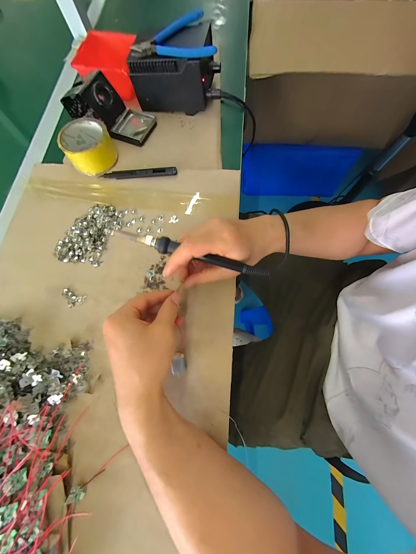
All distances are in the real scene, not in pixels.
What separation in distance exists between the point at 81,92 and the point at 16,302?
0.374 metres

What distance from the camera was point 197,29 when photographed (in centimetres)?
38.1

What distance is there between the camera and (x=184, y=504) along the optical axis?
0.180 m

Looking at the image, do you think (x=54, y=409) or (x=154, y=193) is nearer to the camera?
(x=54, y=409)

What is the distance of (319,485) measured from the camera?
84.2 centimetres

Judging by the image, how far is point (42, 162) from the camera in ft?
1.321

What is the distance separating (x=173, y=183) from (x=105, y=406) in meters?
0.370

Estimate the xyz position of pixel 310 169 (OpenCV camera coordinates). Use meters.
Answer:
(0.528, -0.554, 1.055)

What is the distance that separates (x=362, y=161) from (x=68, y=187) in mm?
1220

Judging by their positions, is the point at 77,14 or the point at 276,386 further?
the point at 77,14

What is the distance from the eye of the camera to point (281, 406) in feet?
1.181

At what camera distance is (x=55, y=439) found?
0.858ft

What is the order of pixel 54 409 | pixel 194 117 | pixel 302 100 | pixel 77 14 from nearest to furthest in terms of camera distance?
1. pixel 54 409
2. pixel 194 117
3. pixel 77 14
4. pixel 302 100

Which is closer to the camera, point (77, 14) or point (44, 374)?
point (44, 374)

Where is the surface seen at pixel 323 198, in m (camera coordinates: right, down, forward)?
(0.697, -0.475, 1.233)

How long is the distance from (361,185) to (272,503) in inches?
41.55

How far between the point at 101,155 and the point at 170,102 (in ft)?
0.603

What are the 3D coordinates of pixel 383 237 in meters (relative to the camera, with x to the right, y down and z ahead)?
(0.262, -0.058, 0.305)

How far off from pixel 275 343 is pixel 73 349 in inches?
14.36

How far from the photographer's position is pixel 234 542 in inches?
7.23

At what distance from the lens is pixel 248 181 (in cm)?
118.5

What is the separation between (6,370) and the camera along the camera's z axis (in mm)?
276

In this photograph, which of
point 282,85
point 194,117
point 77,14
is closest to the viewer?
point 194,117
